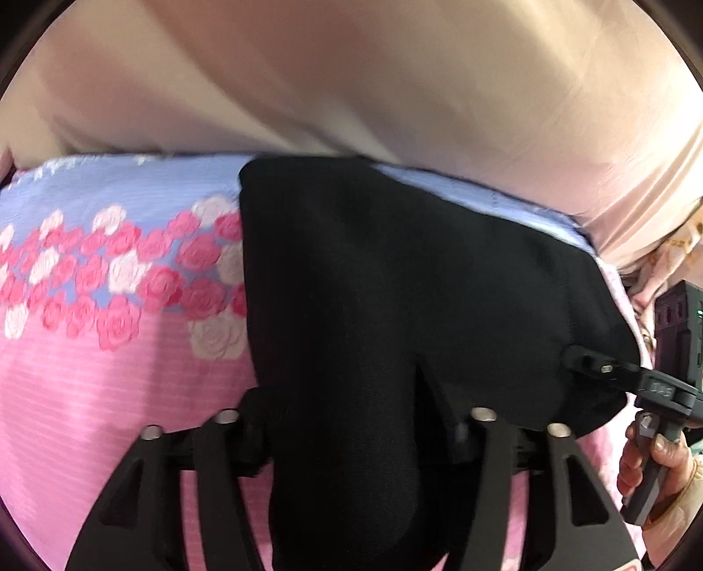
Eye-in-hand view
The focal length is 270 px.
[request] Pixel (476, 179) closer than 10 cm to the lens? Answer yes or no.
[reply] no
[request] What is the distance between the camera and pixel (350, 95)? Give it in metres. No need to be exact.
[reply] 0.17 m from the camera.
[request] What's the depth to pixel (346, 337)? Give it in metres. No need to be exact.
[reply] I'd estimate 0.09 m.
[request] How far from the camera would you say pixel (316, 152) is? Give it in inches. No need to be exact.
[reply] Its depth is about 10 in.
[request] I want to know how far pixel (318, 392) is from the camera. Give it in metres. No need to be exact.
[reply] About 0.08 m.
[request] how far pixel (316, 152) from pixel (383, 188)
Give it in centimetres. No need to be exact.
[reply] The distance is about 14 cm.
